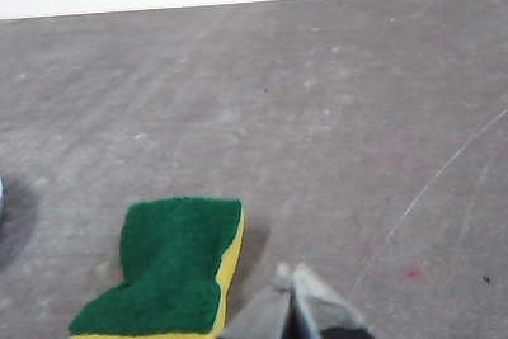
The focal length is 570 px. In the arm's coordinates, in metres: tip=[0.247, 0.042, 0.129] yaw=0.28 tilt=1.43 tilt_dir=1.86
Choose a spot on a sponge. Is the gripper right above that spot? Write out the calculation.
Sponge: at (154, 320)
Going straight down, the gripper lands: below the picture
Error right in the picture ≈ -0.068 m
Error up in the picture ≈ 0.084 m
Picture right, in the arm's axes = (cos(yaw), sin(yaw)) = (cos(0.28), sin(0.28)) = (0.961, 0.276)
Picture up, in the arm's axes = (-sin(yaw), cos(yaw)) = (-0.276, 0.961)
Move = error right × picture right + error up × picture up = -0.068 × (0.961, 0.276) + 0.084 × (-0.276, 0.961) = (-0.089, 0.062) m
Target = tip + move = (0.247, 0.042) + (-0.089, 0.062) = (0.158, 0.104) m
Length of the move = √((-0.089)² + 0.062²) = 0.108 m
Lined up (within 0.02 m)? 0.108 ≥ 0.02, so no
